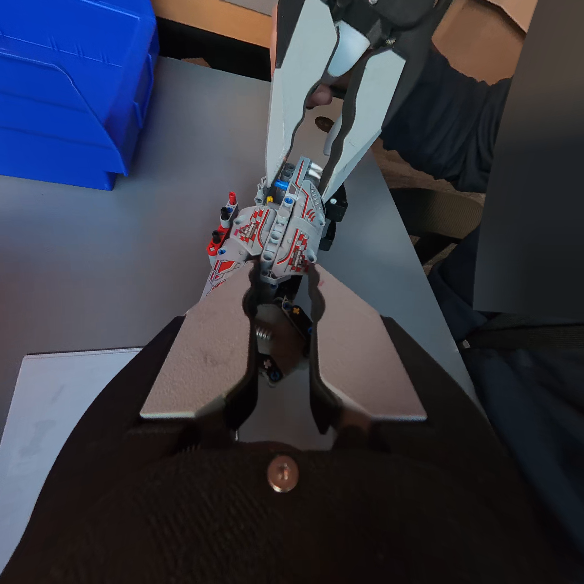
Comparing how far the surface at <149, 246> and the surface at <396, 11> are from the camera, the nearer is the surface at <396, 11>.
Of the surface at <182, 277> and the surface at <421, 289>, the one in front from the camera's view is the surface at <182, 277>.
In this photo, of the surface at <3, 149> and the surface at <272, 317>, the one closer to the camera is the surface at <272, 317>.
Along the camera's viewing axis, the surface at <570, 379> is 19.9 cm out.
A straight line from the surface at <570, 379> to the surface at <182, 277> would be 30.2 cm long.
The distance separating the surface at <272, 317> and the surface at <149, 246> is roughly 13.7 cm.
